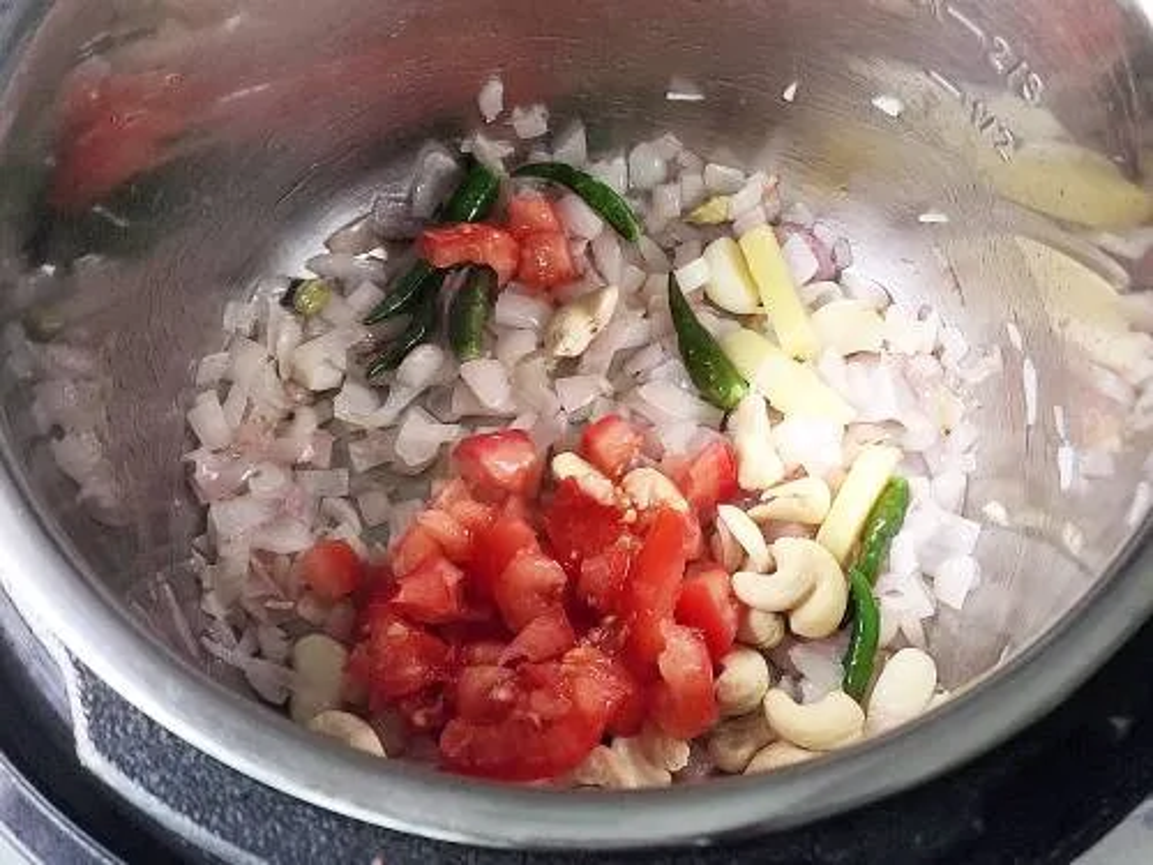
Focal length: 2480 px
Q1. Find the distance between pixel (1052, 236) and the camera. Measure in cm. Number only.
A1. 58.9

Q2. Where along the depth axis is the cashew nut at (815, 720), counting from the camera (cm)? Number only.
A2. 55.9

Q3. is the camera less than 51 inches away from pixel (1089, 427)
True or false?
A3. True

